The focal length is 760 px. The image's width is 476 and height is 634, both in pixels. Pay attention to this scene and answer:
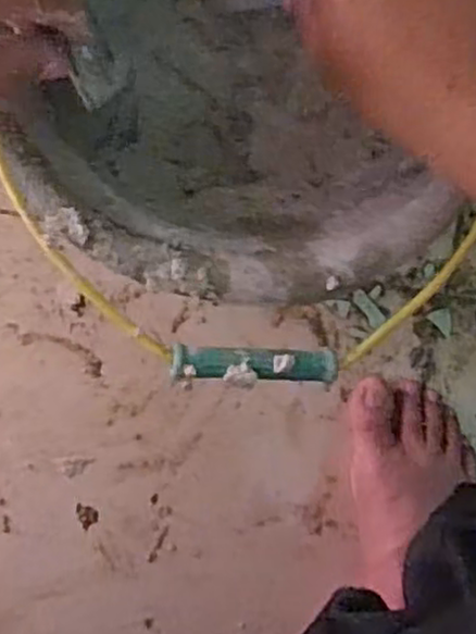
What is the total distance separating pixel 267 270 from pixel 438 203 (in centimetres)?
8.7

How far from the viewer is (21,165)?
0.33 meters

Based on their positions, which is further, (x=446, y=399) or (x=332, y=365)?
(x=446, y=399)

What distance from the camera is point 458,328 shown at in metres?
0.59

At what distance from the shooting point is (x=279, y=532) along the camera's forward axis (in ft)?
1.91

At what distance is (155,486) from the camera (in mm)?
563

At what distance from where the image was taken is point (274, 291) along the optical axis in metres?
0.36

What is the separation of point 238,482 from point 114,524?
0.305ft

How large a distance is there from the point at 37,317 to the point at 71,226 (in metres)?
0.21

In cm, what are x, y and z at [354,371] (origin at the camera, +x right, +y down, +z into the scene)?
(8.7, 3.9, 58.4)

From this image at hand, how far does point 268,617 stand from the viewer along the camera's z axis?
1.943 ft

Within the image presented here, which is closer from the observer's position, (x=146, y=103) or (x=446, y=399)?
(x=146, y=103)

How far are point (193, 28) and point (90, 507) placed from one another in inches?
13.57

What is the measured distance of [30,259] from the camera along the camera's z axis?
0.52 m

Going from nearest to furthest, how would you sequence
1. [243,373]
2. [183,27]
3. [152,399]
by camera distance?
[243,373] < [183,27] < [152,399]

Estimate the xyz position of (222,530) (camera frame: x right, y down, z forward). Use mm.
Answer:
(-12, 151, 575)

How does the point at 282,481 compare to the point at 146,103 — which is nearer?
the point at 146,103

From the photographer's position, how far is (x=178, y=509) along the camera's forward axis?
22.35 inches

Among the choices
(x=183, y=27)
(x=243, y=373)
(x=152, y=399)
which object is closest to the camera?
(x=243, y=373)

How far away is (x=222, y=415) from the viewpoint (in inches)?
22.25

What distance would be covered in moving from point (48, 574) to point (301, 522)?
0.18 m

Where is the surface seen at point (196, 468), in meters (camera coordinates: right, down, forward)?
(-0.031, 0.106, 0.566)

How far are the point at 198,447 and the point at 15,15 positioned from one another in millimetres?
380
